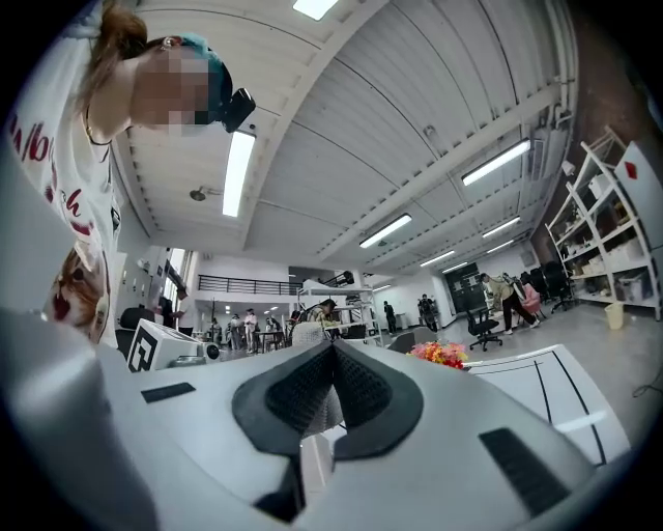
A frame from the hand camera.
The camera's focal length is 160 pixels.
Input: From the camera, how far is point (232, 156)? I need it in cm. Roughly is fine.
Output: 116 cm.
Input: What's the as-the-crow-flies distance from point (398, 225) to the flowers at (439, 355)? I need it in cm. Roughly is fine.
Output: It's about 269 cm.
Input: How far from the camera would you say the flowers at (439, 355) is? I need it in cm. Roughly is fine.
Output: Close to 32 cm.
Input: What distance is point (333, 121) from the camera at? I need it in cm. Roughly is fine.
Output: Point (333, 121) sits about 133 cm away.
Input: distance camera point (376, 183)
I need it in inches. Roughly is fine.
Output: 88 in, roughly.
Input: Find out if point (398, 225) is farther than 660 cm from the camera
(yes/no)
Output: No
